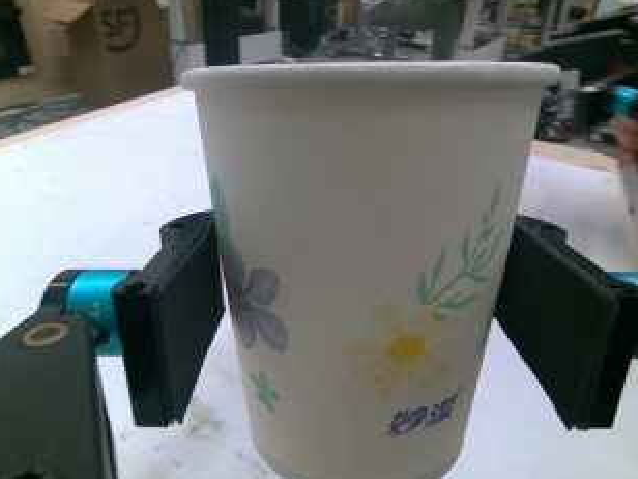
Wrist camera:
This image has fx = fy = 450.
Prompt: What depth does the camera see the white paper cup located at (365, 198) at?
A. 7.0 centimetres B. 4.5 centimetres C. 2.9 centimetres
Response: A. 7.0 centimetres

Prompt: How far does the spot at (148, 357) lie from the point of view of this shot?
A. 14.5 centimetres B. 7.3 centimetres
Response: B. 7.3 centimetres

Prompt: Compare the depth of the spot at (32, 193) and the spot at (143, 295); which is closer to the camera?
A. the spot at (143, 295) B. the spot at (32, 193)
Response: A. the spot at (143, 295)

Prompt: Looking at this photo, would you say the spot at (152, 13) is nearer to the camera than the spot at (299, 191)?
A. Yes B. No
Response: B. No

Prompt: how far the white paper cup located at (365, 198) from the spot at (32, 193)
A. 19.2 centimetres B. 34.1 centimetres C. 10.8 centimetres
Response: B. 34.1 centimetres

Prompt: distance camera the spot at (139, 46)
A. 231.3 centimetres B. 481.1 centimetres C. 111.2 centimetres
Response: A. 231.3 centimetres

